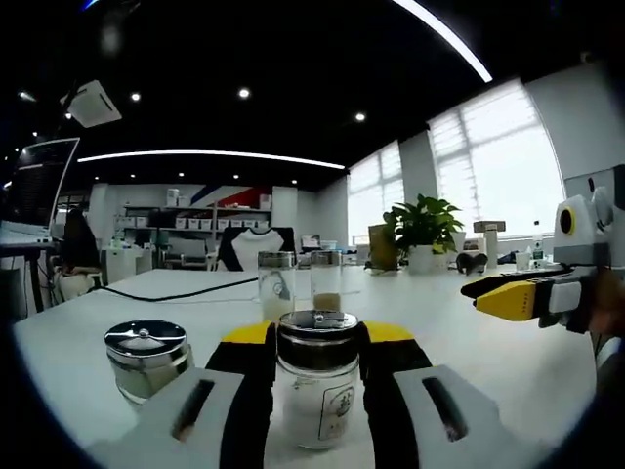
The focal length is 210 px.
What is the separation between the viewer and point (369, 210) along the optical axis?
3.854m

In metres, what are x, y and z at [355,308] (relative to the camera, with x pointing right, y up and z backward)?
(0.078, -0.161, -0.408)

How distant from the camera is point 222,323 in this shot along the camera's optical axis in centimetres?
29.0

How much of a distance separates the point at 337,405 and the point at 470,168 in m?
2.712

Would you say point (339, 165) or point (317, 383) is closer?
point (317, 383)

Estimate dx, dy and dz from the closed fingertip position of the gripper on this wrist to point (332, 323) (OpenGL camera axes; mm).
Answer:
(10, 1, 22)

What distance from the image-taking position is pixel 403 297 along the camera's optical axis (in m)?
0.470

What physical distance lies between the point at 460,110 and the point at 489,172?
94.6 cm

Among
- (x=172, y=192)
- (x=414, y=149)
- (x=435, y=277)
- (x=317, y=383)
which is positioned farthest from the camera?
(x=172, y=192)

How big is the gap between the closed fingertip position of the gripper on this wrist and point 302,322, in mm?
23

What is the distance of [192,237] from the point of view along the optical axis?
437.1 centimetres

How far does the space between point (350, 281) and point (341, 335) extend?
0.668m

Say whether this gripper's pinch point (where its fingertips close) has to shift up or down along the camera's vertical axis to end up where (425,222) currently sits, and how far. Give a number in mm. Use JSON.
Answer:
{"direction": "up", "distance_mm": 94}

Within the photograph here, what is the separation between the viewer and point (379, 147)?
349.3 centimetres

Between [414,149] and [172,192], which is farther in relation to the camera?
[172,192]

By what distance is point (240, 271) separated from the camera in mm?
1090

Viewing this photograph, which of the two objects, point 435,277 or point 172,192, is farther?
point 172,192

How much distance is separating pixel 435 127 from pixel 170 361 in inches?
127.67

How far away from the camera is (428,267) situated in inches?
31.34

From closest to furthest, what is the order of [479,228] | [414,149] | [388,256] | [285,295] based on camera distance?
1. [285,295]
2. [388,256]
3. [479,228]
4. [414,149]

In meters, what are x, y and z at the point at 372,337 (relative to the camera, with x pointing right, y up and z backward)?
(0.025, -0.049, -0.084)

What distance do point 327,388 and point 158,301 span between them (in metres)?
0.443

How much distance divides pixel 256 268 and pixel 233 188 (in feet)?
15.003

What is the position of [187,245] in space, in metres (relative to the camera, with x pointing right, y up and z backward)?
(-3.039, -0.317, -4.069)

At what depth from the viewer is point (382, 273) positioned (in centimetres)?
93.6

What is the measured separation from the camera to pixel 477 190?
1844 millimetres

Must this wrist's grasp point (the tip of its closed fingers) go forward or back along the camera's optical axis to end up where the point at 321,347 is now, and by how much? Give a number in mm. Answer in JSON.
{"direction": "back", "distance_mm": 34}
